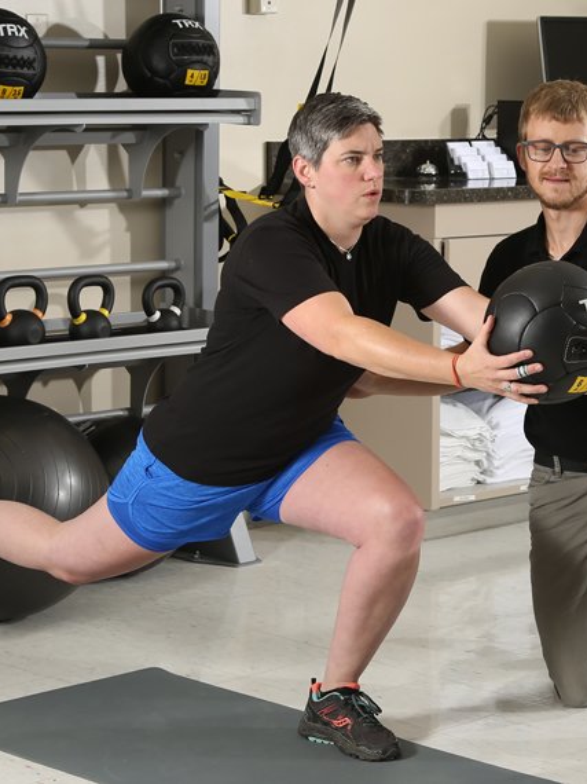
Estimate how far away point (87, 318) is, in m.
4.449
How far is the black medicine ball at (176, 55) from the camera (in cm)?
446.5
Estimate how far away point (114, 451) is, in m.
4.568
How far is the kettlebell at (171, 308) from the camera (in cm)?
463.7
